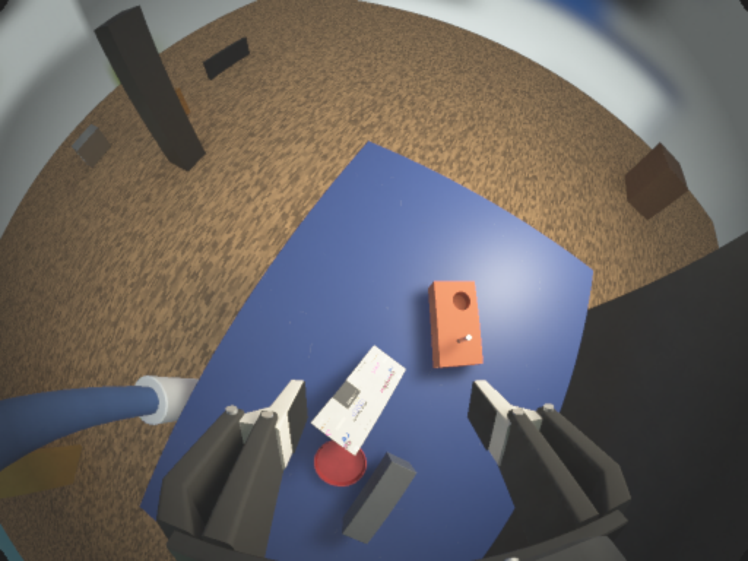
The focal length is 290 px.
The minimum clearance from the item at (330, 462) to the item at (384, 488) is 1.5 centimeters.
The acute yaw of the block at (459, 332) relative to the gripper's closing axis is 88°.
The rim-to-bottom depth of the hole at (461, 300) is 2.0 centimeters.
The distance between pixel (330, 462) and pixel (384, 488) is 10.0 centimeters.
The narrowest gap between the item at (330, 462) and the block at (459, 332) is 17.6 centimeters.
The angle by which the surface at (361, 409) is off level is 42°.
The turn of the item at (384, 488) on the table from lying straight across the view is 60°.
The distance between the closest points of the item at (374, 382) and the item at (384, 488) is 5.9 centimeters.
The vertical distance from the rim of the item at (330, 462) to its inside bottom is 1.0 centimeters.
